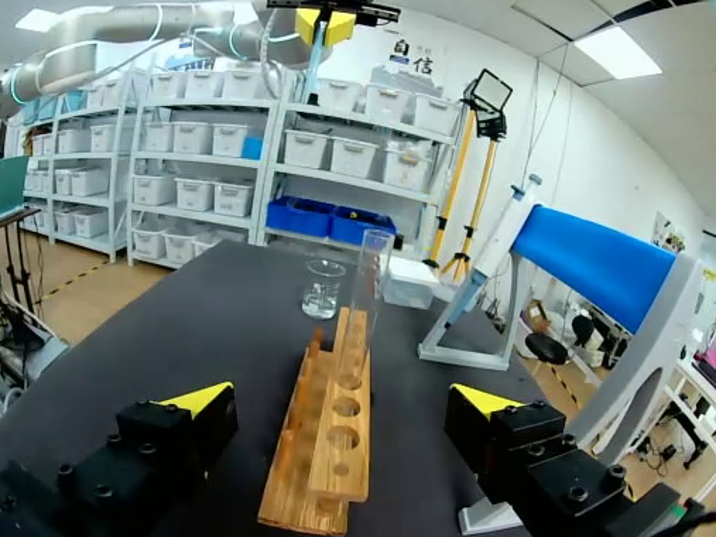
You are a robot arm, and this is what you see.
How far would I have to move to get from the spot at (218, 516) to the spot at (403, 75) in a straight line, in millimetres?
Around 2660mm.

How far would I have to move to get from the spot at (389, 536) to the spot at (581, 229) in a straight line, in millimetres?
Around 323mm.

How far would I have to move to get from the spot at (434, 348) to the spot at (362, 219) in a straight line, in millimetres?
Around 1780mm.

